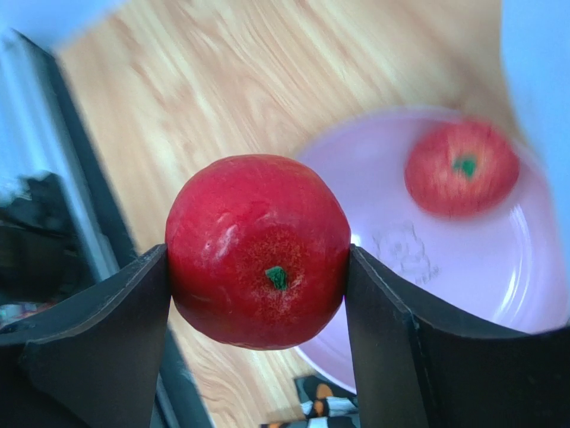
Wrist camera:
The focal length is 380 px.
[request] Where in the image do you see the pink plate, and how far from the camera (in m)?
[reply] x=460, y=268, 0.279 meters
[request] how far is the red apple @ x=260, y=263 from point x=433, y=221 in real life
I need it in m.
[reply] 0.211 meters
